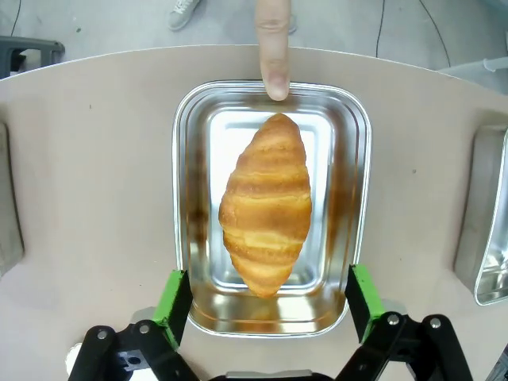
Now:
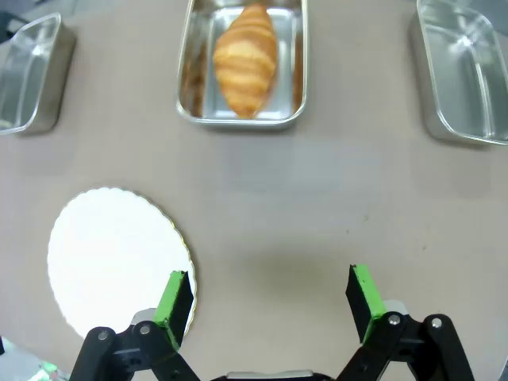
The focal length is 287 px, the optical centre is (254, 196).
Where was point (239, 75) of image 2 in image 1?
[264, 265]
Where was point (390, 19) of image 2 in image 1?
[458, 120]
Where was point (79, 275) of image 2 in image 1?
out of view
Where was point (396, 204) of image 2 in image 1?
hidden
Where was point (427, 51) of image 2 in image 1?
[494, 209]
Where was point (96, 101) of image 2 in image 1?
[64, 235]
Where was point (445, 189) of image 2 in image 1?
[456, 313]
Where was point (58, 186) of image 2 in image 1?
[55, 319]
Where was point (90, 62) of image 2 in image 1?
[38, 174]
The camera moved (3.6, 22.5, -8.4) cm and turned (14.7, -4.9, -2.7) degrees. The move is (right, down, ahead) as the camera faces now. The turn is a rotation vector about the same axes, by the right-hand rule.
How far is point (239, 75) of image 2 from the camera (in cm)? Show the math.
In image 1: (264, 265)
Lens distortion: too large to triangulate
Depth ≈ 27.1 cm
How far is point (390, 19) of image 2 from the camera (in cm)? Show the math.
In image 1: (458, 120)
Lens distortion: too large to triangulate
Depth ≈ 29.5 cm
